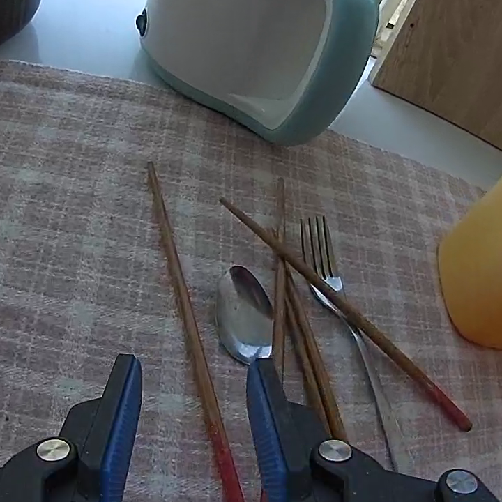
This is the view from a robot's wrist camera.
**Question:** Direction in the image for moving the spoon at <242, 296> to the brown wooden chopstick at <210, 410>? Answer up or down.
**Answer:** Down

**Question:** Do you think the spoon at <242, 296> is too wide for the gripper fingers if they open to 3 inches? Yes or no?
**Answer:** No

